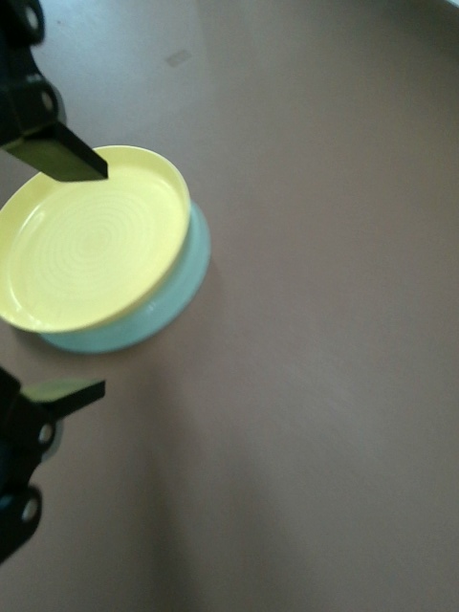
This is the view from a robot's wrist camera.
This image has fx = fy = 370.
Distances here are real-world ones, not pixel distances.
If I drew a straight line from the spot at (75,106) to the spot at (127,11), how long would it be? Approx. 0.207 m
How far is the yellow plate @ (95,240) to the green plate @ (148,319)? Approx. 0.090 m
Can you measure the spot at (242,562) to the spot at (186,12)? Approx. 0.642 m
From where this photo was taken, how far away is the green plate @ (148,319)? Approx. 0.294 m
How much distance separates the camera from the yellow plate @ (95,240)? Approx. 0.320 m
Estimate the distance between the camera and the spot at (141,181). Approx. 0.338 m
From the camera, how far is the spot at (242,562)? Approx. 0.224 m
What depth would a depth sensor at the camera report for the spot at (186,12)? Approx. 0.513 m
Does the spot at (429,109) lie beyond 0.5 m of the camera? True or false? False
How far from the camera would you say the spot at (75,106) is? Approx. 0.463 m
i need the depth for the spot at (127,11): Approx. 0.544 m
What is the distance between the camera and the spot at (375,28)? Approx. 0.426 m
